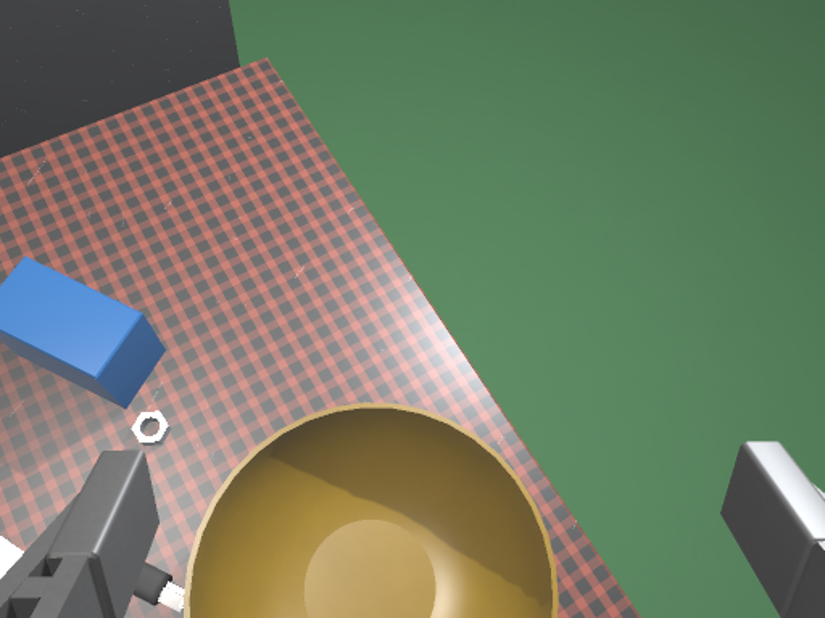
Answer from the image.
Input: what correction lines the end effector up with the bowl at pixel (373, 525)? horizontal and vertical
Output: Slide 2.1 centimetres left and 24.5 centimetres down.
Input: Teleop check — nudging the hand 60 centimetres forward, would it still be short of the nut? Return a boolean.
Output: False
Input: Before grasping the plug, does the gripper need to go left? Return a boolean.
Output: True
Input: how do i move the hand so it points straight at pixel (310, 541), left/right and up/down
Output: Translate 6.0 centimetres left and 24.8 centimetres down.
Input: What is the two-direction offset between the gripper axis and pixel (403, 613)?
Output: 0.3 centimetres left and 27.8 centimetres down to line up with pixel (403, 613).
